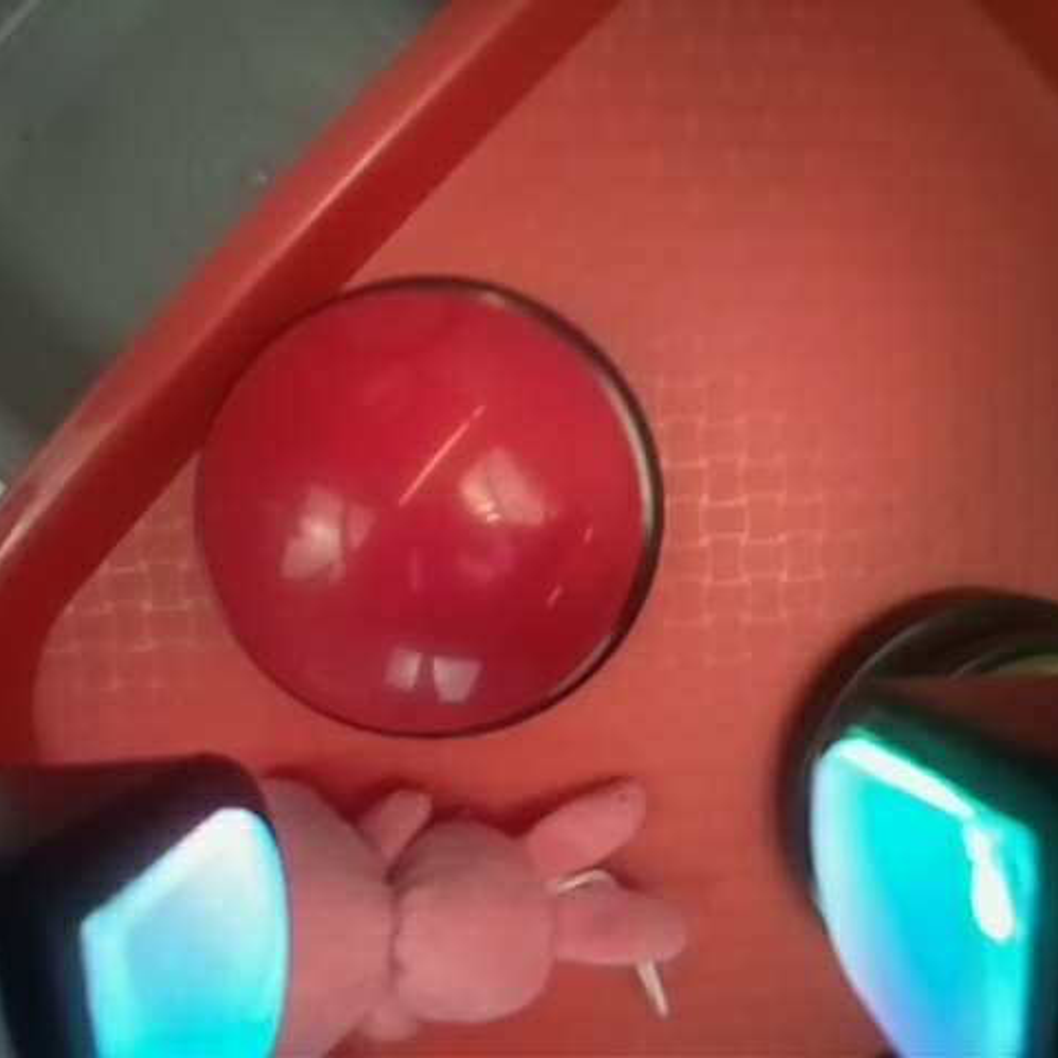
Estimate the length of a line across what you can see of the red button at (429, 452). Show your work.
Actual size ≈ 7.5 cm
Opposite edges: (429, 281), (429, 735)
Size in the image = 735 − 281 = 454 px
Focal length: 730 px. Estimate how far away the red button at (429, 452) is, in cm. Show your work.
Depth = focal length × actual size ÷ size in the image = 730 × 7.5 ÷ 454 = 12.1 cm
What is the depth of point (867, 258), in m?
0.148
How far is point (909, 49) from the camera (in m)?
0.146
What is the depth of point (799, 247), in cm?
14.7
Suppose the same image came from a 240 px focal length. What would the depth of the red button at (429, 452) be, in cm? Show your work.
Depth = focal length × actual size ÷ size in the image = 240 × 7.5 ÷ 454 = 4.0 cm
